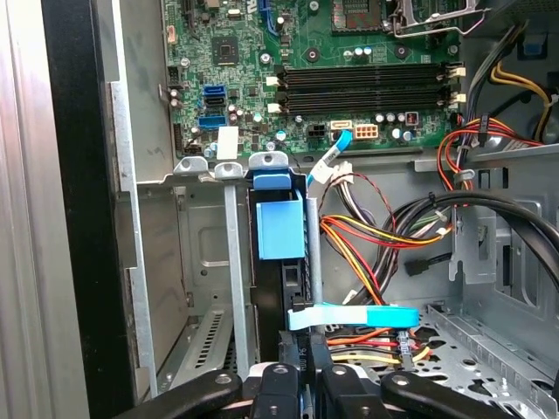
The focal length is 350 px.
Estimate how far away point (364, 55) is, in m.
0.284
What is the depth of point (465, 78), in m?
0.296
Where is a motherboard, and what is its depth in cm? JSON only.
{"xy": [288, 73], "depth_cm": 28.0}
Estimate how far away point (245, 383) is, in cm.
11.0
